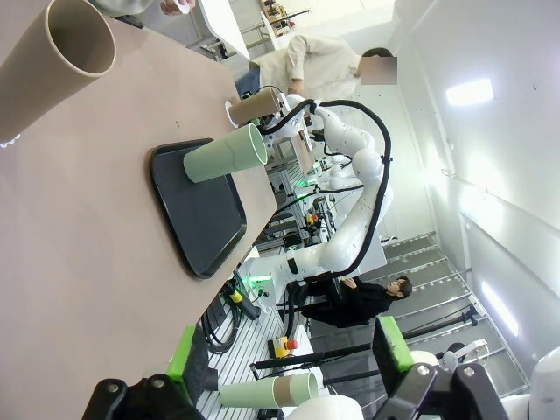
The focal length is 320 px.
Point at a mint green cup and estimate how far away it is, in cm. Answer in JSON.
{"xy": [236, 152], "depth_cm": 58.7}
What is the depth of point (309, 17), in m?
3.868
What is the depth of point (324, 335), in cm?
408.3
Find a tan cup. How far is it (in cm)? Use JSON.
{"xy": [263, 104], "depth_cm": 96.8}
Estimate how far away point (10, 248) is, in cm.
23.5
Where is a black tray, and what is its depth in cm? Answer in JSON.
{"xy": [203, 212], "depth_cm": 65.8}
